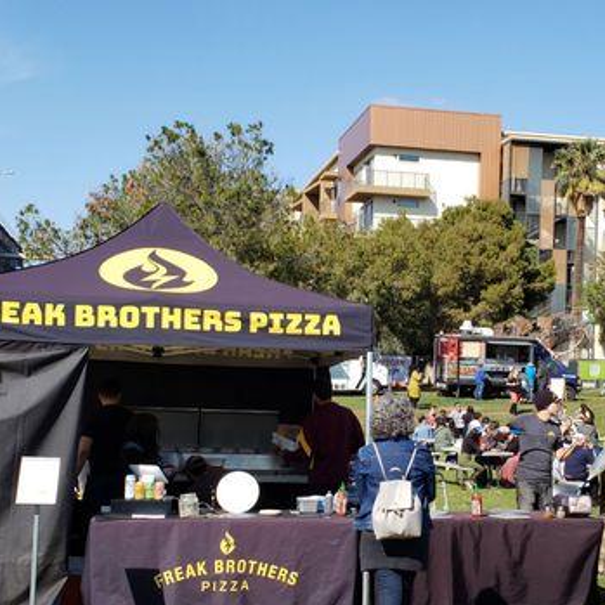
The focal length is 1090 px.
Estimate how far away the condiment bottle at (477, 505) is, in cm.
827.3
